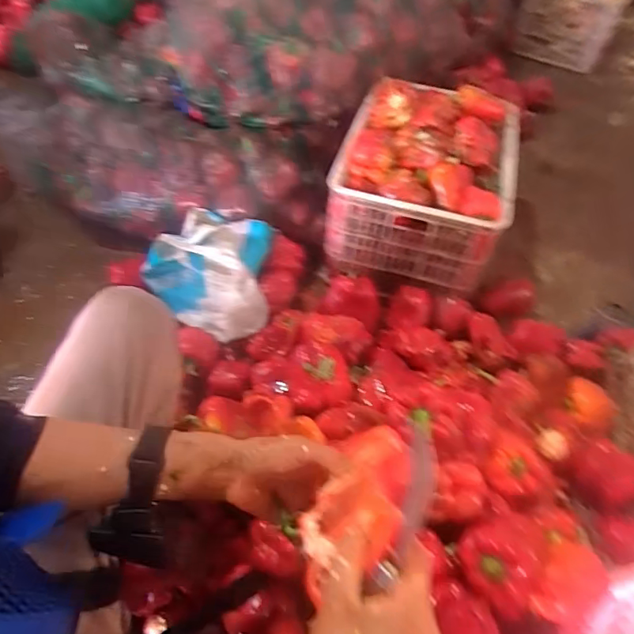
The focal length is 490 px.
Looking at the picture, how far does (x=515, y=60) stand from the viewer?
1890 mm

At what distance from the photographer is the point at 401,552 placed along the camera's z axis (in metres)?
0.30

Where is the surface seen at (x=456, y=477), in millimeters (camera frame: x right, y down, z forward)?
(186, 215, 658)

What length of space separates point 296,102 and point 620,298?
3.083 feet

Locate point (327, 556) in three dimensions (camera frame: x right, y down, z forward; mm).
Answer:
(7, 163, 336)

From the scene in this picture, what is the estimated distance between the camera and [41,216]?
117.9 cm

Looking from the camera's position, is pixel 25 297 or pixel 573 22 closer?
pixel 25 297

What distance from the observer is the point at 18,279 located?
43.89 inches

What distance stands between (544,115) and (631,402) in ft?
3.87

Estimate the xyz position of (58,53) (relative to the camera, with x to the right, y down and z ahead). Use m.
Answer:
(-0.740, -0.753, 1.408)

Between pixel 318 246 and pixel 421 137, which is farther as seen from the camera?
pixel 318 246

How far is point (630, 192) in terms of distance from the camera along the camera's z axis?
1440 mm

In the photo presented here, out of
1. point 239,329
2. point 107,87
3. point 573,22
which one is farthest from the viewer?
point 573,22

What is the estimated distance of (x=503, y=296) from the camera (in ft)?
3.66

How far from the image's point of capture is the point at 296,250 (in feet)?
3.73

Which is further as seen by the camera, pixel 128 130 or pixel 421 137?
pixel 128 130

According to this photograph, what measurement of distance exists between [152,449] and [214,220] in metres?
0.72

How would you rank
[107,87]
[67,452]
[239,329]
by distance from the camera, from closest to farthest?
[67,452], [239,329], [107,87]

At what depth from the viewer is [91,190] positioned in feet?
3.59

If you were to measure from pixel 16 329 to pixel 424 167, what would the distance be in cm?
92.6

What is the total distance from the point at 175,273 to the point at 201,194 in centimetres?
19.0

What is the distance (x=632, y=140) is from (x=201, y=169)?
1445 mm

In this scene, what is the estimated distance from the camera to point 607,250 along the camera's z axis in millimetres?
1332
